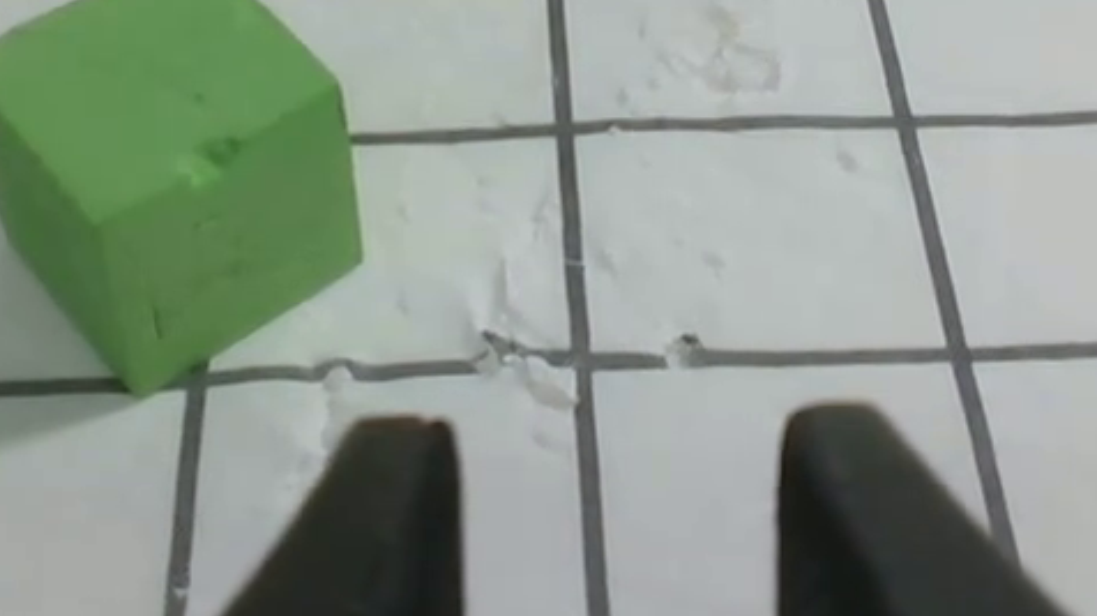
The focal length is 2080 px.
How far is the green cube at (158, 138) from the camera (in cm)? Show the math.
Real span ≈ 4.3 cm
Endpoints: (72, 3), (272, 318)
Span in the image = √((272 − 72)² + (318 − 3)²) = 373 px
Distance = focal length × real span / span in the image = 2080 × 4.3 / 373 = 24.0 cm
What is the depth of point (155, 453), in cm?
23.7
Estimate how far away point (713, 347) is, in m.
0.245
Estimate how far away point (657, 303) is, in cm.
25.0
